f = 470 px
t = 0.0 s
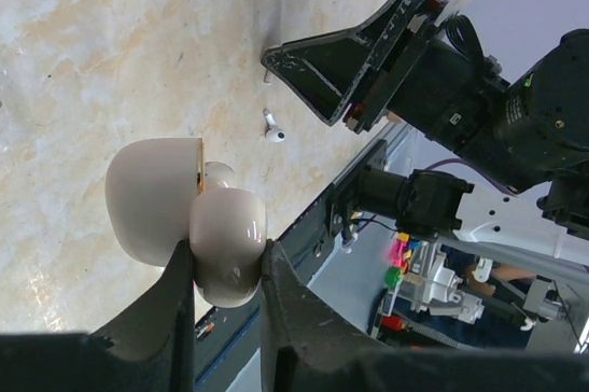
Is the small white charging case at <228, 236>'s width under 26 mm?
No.
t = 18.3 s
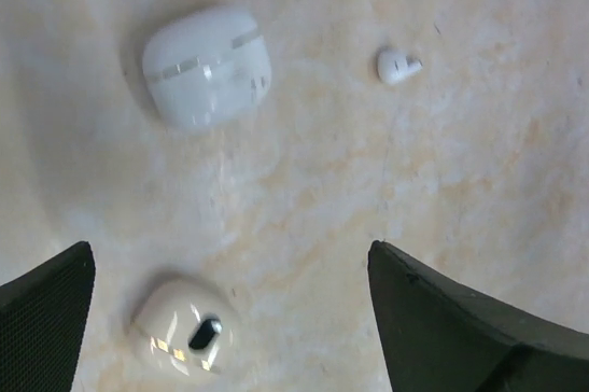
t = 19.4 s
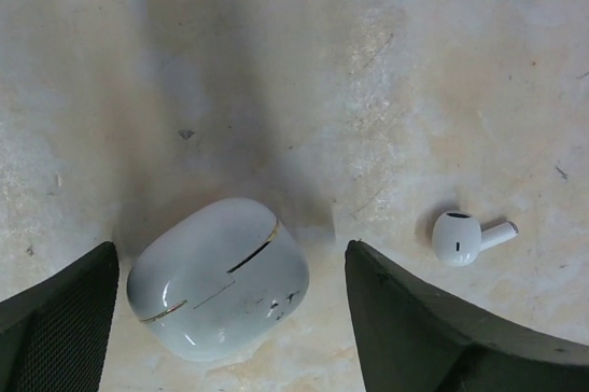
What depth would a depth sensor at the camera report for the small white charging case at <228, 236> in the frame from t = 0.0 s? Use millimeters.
Around 122 mm.
